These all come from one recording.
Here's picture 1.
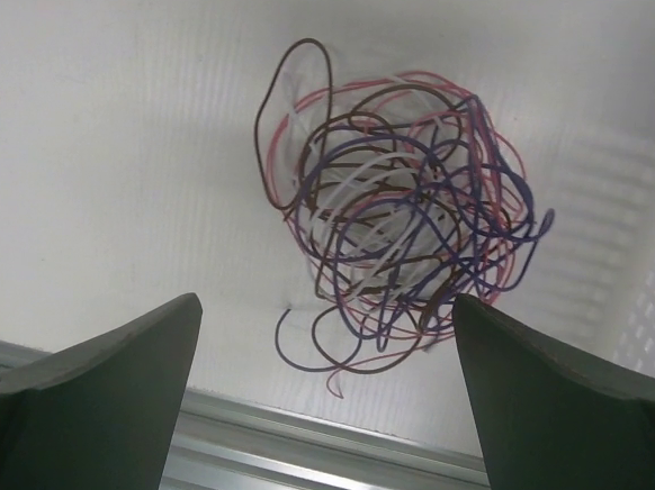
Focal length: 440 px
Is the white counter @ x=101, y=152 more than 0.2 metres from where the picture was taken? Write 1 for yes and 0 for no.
1
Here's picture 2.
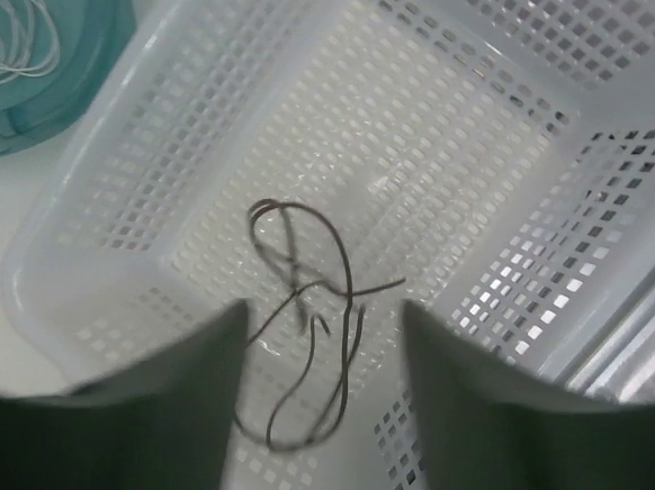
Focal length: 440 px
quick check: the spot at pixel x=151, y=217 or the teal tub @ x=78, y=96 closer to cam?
The teal tub @ x=78, y=96.
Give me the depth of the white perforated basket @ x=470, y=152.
0.304 metres.
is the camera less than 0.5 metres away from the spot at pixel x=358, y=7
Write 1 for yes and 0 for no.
1
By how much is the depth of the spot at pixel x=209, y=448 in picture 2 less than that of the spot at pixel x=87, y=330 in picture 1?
0.181 metres.
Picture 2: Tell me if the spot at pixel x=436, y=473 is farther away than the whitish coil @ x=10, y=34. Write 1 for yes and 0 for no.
0
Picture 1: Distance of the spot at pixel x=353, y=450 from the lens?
0.282 metres.
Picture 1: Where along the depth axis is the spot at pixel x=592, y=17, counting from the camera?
0.206 metres.
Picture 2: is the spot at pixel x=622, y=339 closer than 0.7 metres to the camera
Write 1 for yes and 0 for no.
1
